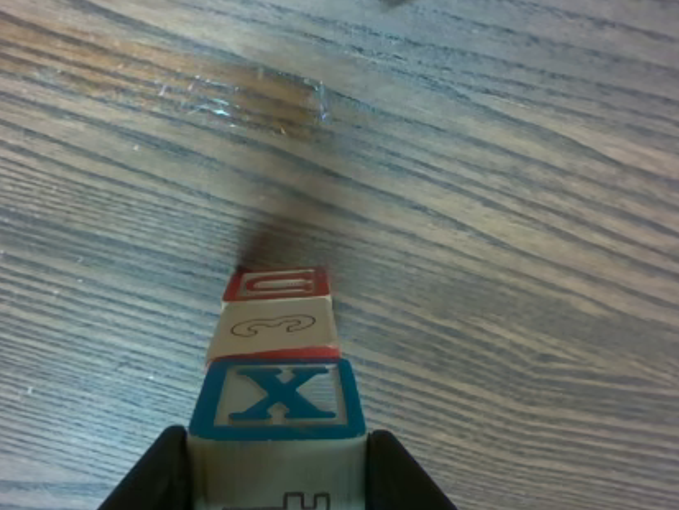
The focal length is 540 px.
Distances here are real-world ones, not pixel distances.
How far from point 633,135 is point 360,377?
11.4cm

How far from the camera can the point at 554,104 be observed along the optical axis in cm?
16.6

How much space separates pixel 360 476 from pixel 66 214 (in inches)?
5.11

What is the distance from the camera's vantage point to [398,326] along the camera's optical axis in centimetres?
17.9

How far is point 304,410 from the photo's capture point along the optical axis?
0.085 m

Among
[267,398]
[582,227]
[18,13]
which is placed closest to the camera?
[267,398]

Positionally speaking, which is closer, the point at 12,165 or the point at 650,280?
the point at 12,165

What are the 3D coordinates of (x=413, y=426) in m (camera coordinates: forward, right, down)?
(0.189, 0.026, 0.060)

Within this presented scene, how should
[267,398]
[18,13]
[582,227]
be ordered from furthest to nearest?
[582,227] → [18,13] → [267,398]

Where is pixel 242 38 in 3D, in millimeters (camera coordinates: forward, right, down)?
(154, -28, -63)

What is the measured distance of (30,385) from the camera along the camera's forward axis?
0.572 ft

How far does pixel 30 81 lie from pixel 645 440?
0.777 ft

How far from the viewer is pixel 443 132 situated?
0.541 feet

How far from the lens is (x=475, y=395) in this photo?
0.616 feet

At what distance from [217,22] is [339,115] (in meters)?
0.044

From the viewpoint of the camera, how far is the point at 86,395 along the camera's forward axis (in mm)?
177

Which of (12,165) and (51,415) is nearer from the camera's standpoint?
(12,165)

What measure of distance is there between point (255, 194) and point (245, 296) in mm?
37

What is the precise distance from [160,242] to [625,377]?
16.4cm

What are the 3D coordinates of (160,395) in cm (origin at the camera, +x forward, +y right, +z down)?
(17.9, -6.2, 4.9)

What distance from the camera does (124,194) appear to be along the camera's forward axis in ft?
0.530

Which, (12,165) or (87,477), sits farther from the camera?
(87,477)

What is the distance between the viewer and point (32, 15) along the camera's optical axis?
14.7 cm
